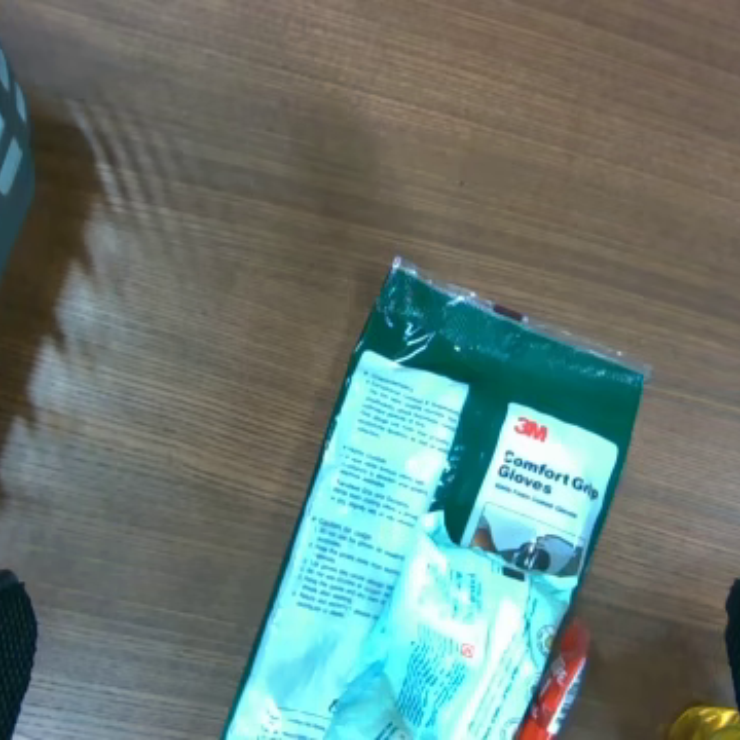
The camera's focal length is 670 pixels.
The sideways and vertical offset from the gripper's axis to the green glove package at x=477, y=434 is 43 mm right and 86 mm down.
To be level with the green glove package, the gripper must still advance 187 mm.
